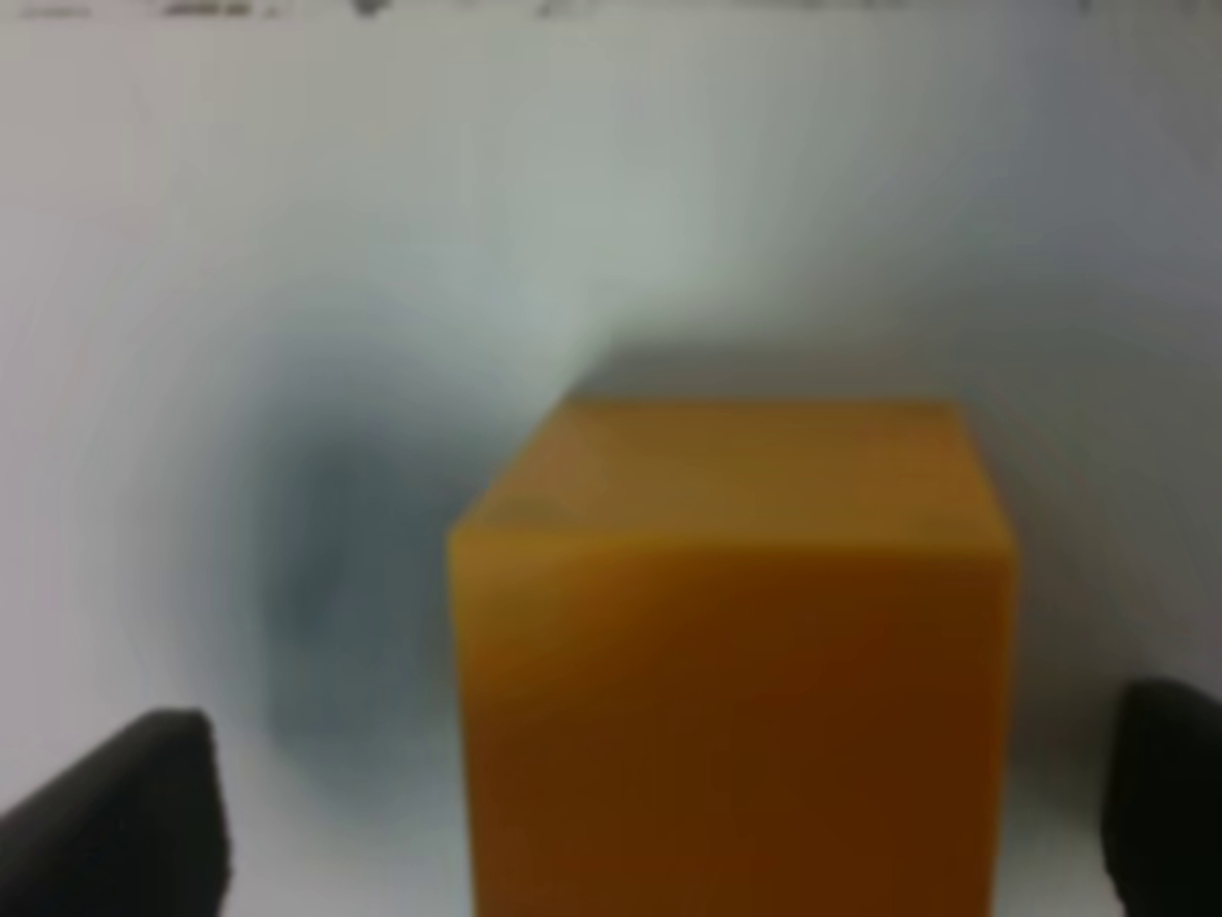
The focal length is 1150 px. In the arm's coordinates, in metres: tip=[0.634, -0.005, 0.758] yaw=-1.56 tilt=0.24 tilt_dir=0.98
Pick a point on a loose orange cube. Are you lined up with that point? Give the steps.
Loose orange cube: pixel (734, 648)
Going straight down, the gripper lands at: (651, 761)
Offset right in the picture ≈ 0.010 m
Offset up in the picture ≈ 0.024 m
Picture right, in the arm's axes = (cos(yaw), sin(yaw)) = (cos(-1.56), sin(-1.56)) = (0.011, -1.000)
Picture up, in the arm's axes = (-sin(yaw), cos(yaw)) = (1.000, 0.011)
Move = offset right · picture right + offset up · picture up = 0.010 · (0.011, -1.000) + 0.024 · (1.000, 0.011) = (0.024, -0.010) m
New position = tip + move = (0.634, -0.005) + (0.024, -0.010) = (0.658, -0.015) m
Distance to move = √(0.024² + (-0.010)²) = 0.026 m
Lined up (within 0.02 m)? 0.026 ≥ 0.02, so no
